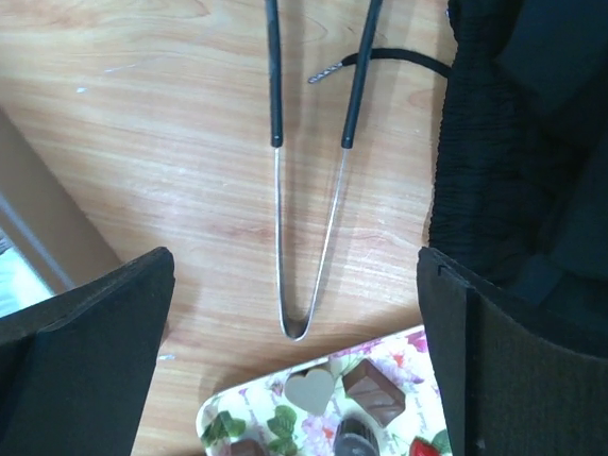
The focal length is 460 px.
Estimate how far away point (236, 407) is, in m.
0.282
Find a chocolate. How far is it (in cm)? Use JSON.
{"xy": [371, 388], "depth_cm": 26.3}
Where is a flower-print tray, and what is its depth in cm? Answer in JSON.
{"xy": [246, 414], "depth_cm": 28.3}
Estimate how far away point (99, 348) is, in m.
0.097
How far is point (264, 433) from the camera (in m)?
0.285
